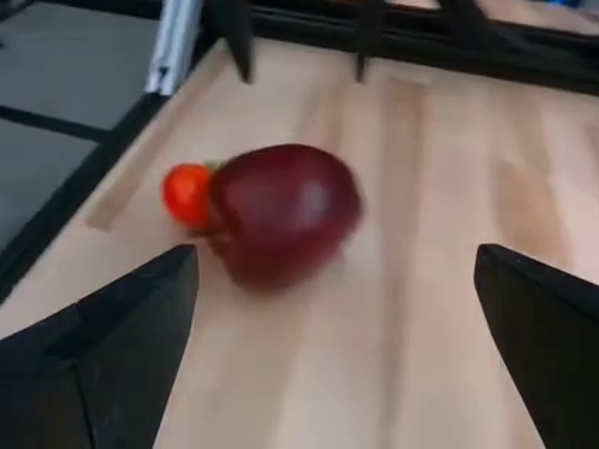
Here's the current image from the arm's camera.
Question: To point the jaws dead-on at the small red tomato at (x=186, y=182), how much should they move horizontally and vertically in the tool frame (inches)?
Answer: left: 2.8 / down: 0.9

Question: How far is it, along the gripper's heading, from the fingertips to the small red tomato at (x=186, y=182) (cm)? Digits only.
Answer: 12.8

